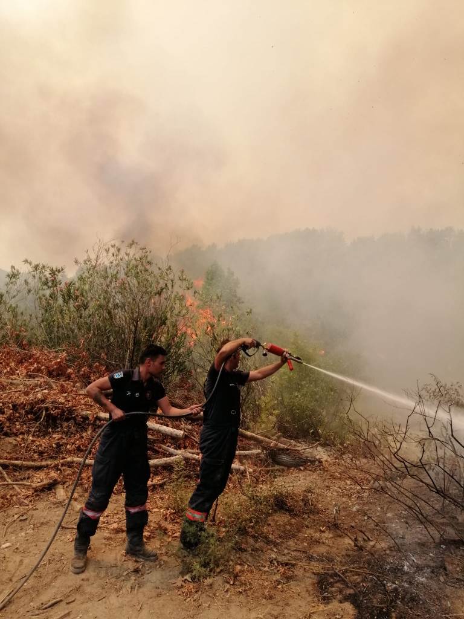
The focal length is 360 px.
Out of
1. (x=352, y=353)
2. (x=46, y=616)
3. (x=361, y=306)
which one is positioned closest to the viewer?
(x=46, y=616)

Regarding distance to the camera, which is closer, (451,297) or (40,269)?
(40,269)

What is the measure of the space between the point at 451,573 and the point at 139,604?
336 cm

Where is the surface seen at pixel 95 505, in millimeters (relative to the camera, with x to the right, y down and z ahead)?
(-1436, 2066, 3838)

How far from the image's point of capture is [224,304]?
1241 centimetres

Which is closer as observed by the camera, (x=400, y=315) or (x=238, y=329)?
(x=238, y=329)

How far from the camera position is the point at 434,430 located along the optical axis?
12.6 meters

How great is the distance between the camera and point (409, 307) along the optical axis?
57.0 m

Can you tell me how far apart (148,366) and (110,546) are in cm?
221

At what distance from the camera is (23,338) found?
11.1 m

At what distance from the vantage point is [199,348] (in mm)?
11234

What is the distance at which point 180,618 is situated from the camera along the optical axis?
3.32 metres

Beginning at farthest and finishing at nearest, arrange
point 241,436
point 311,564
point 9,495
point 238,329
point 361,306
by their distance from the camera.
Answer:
1. point 361,306
2. point 238,329
3. point 241,436
4. point 9,495
5. point 311,564

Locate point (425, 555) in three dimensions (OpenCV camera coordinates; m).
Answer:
(2.32, 2.95, 4.37)

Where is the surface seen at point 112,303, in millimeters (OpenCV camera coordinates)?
(-3123, -150, 9531)

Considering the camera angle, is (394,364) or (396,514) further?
(394,364)

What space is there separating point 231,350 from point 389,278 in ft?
208

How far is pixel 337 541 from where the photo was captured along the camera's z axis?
4.96 m

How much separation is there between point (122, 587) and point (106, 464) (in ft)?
3.88

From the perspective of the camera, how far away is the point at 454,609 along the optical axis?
3553 millimetres

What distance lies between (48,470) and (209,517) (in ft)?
9.02

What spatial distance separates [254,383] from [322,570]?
6.40 m

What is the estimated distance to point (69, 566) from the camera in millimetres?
3910
